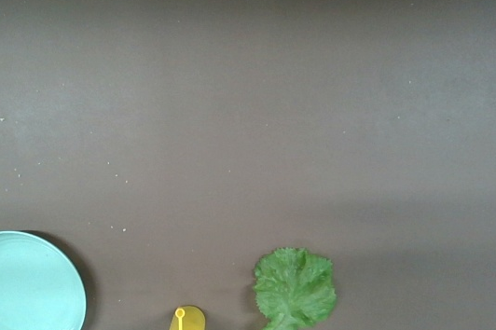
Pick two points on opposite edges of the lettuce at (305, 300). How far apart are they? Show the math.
Real size: about 10.9 cm
Endpoints: (256, 296), (335, 303)
Apparent size = sqrt((335 - 256)^2 + (303 - 296)^2) = 79 px
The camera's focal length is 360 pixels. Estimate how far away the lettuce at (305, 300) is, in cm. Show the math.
Distance from the camera = focal length * real size / apparent size = 360 * 10.9 / 79 = 49.7 cm
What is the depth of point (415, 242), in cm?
49.9
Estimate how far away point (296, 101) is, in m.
0.473
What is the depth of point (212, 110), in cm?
47.9
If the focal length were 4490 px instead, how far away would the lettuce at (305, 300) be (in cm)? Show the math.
Distance from the camera = focal length * real size / apparent size = 4490 * 10.9 / 79 = 619.5 cm
